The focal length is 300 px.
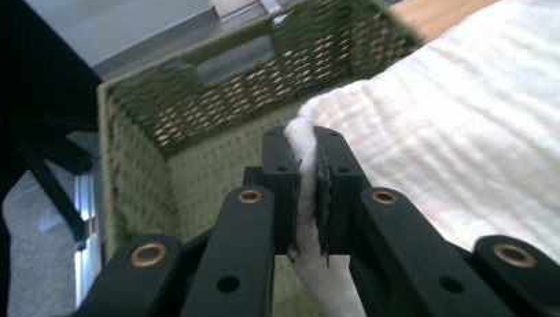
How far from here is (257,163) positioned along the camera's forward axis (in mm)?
329

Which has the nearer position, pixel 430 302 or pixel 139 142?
pixel 430 302

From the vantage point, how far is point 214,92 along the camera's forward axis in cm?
32.7

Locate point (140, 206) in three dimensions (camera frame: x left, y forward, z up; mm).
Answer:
(116, 247, -40)

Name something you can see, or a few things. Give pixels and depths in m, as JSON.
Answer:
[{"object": "basket", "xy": [214, 91], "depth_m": 0.326}, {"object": "cloth", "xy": [428, 125], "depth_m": 0.133}]

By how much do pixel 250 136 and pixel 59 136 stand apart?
1.136 meters

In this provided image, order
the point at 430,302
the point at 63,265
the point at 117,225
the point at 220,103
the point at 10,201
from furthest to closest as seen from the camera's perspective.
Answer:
the point at 10,201 > the point at 63,265 > the point at 220,103 > the point at 117,225 > the point at 430,302

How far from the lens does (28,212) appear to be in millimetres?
1182

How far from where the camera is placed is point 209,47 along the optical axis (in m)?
0.286

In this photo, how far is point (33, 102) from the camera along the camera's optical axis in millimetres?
1006

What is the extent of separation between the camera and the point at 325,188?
88mm

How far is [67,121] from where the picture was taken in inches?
43.45

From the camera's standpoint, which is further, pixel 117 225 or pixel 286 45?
pixel 286 45

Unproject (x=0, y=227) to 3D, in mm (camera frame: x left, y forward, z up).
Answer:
(901, 955, -221)

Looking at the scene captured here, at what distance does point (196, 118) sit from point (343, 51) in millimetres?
186

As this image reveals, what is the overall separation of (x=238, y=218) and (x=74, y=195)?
54.73 inches

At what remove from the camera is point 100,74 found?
1.533 meters

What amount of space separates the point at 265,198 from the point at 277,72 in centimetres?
27.9
